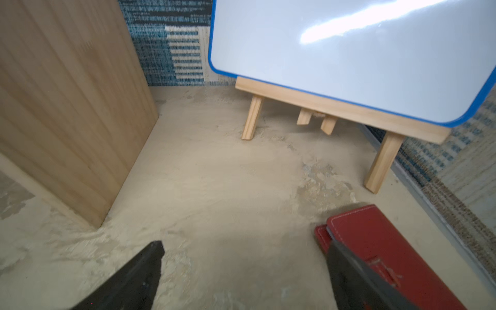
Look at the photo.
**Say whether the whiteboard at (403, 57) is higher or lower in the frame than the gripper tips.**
Higher.

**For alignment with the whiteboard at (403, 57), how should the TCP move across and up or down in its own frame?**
15.1 centimeters right and 9.0 centimeters up.

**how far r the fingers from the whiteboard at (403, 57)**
21.7 centimeters.

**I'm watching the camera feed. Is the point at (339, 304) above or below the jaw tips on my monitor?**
Below.

